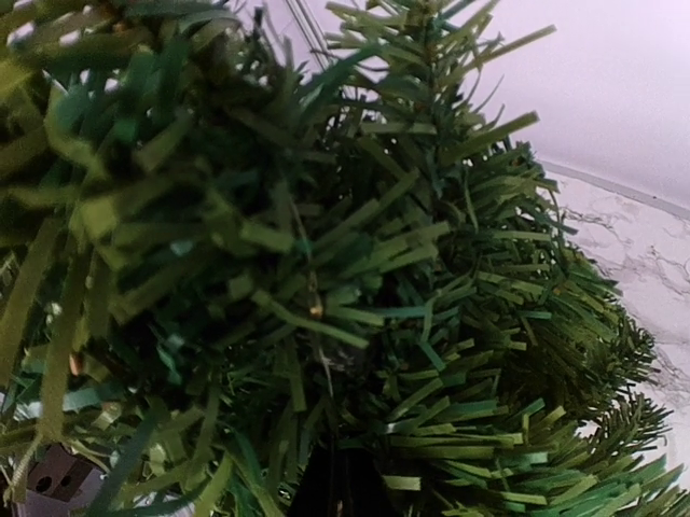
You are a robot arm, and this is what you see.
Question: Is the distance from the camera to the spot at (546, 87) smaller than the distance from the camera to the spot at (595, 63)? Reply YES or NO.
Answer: NO

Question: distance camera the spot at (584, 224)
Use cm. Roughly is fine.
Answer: 42cm

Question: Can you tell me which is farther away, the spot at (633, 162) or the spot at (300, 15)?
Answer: The spot at (300, 15)

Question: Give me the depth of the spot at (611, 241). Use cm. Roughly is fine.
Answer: 39cm

